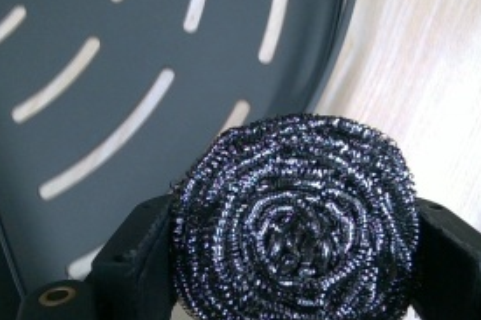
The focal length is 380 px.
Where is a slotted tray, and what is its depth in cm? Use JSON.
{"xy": [35, 166], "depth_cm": 18.2}
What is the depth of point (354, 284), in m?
0.08
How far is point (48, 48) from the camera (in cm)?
18.6
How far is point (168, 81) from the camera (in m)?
0.18
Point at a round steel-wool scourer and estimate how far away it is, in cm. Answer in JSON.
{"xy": [296, 219], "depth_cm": 7.5}
